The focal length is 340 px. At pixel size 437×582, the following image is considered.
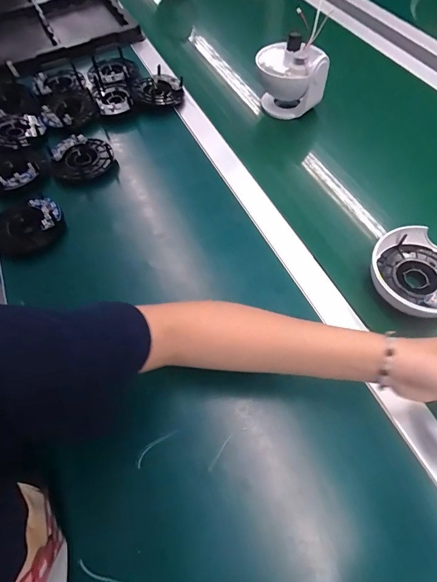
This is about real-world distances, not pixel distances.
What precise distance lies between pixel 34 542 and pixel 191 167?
0.476m

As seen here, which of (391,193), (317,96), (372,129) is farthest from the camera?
(391,193)

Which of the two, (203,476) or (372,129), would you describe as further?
(372,129)

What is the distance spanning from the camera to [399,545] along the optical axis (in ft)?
1.159

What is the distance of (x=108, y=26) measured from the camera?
78.8cm

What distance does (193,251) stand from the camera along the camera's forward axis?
468 mm

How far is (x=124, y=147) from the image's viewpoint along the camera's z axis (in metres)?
0.596

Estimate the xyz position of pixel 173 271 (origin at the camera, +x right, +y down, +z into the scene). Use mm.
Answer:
(-61, -27, 466)

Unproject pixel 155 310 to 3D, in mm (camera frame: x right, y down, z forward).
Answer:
(-59, 19, 326)

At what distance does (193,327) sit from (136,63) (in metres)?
0.657

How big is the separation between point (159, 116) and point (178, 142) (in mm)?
96

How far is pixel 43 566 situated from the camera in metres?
0.234

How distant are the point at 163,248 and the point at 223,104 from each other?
1.780ft

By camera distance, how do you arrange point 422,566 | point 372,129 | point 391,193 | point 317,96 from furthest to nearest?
point 391,193, point 372,129, point 317,96, point 422,566

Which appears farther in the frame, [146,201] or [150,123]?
[150,123]

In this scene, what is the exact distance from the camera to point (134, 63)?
711 mm

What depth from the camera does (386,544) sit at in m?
0.357

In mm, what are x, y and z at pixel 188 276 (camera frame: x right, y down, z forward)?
(-40, -20, 462)

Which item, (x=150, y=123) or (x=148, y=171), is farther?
(x=150, y=123)

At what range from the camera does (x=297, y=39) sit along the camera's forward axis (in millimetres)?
543

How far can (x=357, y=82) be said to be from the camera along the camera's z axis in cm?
65.4

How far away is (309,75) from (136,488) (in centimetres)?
61.3

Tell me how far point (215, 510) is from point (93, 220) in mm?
411
